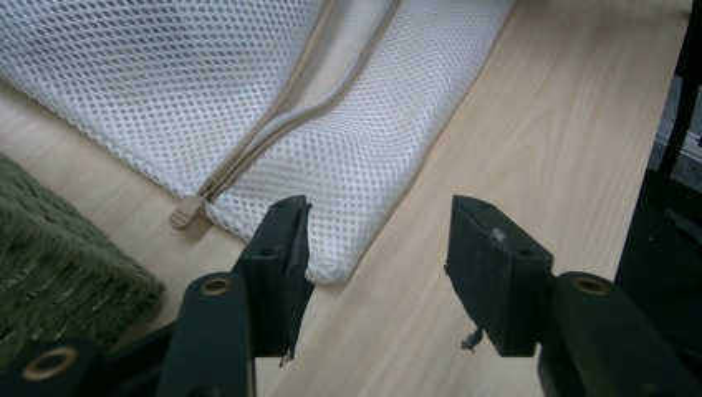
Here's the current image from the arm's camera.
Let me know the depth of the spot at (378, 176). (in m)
0.176 m
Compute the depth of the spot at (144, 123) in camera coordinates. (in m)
0.176 m
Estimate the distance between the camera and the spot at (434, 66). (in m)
0.211 m
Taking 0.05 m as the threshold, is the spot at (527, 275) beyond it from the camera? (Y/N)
Y
